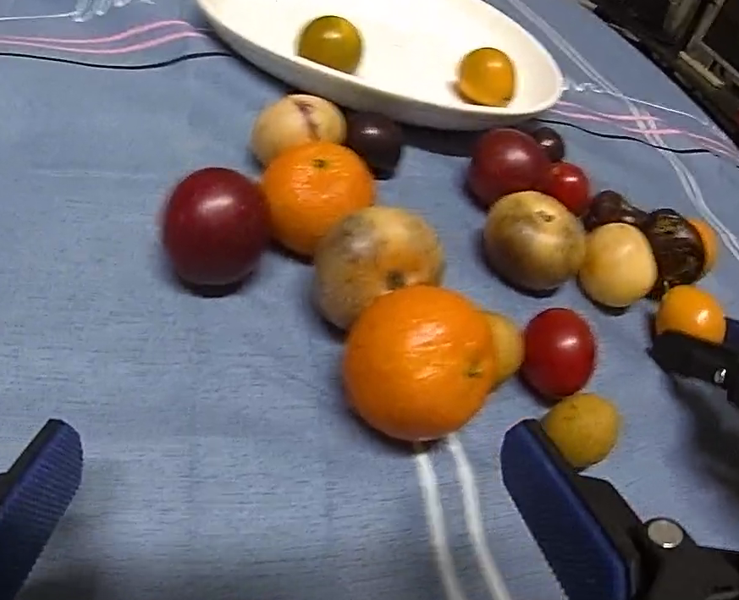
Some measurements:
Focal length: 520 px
the large orange seen at (x=417, y=362) depth value: 14 centimetres
the point at (x=312, y=2) farther than the point at (x=104, y=115) by: 14 centimetres
lens-to-point at (x=625, y=446) distance: 18 centimetres
